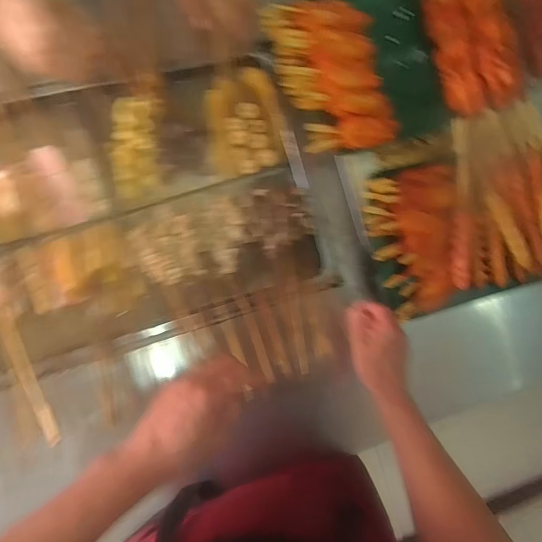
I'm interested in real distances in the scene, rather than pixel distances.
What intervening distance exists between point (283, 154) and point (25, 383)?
20.45 inches

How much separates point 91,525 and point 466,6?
838mm

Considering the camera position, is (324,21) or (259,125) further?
(259,125)

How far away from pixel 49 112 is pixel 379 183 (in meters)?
0.520

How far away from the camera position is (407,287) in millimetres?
639

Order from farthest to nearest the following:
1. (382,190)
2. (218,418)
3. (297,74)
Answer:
(382,190) → (297,74) → (218,418)

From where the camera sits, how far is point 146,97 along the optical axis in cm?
63.2

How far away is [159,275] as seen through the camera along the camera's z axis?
0.605 m

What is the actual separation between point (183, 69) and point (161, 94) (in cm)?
5.2

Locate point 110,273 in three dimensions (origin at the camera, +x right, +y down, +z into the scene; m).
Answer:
(-0.244, 0.007, 0.635)

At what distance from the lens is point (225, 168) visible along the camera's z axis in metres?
0.656

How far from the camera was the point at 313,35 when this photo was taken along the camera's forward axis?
580 mm

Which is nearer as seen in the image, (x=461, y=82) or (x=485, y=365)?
(x=461, y=82)

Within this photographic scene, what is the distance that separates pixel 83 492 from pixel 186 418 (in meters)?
0.098

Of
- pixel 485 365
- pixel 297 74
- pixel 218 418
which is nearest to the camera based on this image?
pixel 218 418

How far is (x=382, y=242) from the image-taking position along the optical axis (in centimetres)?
62.8

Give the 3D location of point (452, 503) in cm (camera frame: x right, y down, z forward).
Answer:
(20.2, 25.9, 39.1)

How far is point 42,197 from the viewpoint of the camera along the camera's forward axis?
63.8cm

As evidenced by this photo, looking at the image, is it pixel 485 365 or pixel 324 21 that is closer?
pixel 324 21

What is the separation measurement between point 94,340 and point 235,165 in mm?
353

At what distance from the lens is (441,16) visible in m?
0.633

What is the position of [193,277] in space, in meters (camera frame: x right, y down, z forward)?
(-0.117, 0.013, 0.619)

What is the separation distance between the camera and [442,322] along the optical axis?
3.896 ft
